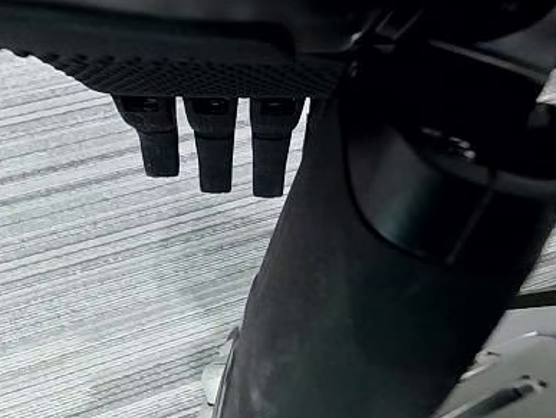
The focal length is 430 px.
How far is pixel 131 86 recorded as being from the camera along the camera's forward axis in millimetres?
85

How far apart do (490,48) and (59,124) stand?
0.63m

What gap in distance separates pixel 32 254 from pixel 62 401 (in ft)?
0.60

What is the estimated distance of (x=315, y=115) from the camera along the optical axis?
0.09 m

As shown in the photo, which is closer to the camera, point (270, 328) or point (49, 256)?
point (270, 328)

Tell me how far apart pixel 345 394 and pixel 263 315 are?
19mm

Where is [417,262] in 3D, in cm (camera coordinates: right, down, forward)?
(1.6, 0.6, 5.3)

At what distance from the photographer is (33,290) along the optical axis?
0.55 metres

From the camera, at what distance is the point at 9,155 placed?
574 millimetres

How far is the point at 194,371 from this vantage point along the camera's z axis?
56.2 centimetres

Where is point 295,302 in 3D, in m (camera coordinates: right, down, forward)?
(0.003, 0.014, 0.070)

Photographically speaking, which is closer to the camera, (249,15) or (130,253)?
(249,15)

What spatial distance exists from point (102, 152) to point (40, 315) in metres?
0.22

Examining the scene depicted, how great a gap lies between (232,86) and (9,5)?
0.04m

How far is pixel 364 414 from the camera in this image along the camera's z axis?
0.264 feet

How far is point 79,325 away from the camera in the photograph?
552mm

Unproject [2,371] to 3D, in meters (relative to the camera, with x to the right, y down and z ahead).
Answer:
(-0.334, 0.195, 0.532)

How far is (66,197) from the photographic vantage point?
57.6cm

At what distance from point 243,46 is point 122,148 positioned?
58.1 cm

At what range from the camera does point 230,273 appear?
23.14 inches

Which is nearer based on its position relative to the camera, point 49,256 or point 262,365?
point 262,365

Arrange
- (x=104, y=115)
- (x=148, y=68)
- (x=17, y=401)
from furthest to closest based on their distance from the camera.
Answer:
(x=104, y=115) > (x=17, y=401) > (x=148, y=68)

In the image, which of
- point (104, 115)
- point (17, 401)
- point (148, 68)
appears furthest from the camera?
point (104, 115)
